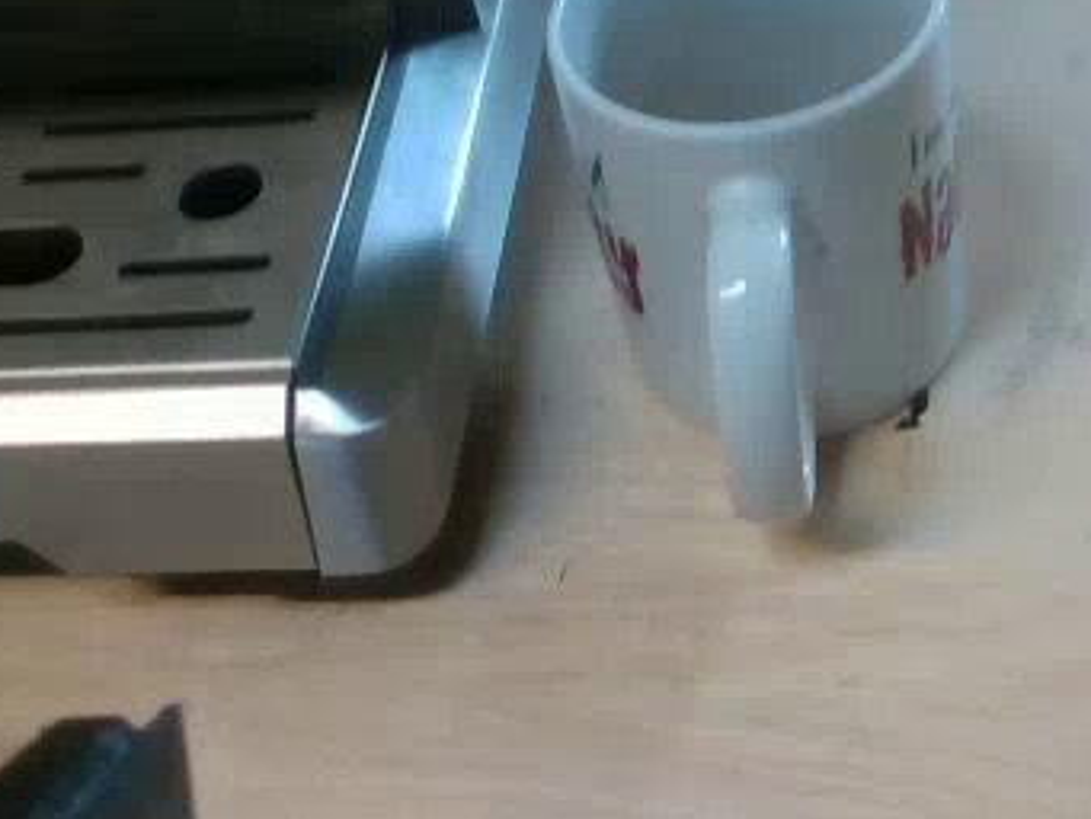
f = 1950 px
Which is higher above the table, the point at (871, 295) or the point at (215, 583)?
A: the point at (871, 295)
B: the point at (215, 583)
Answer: A
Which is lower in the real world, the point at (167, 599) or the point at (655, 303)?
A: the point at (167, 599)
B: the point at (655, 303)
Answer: A
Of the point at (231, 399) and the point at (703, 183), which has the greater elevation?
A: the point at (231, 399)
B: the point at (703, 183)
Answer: B
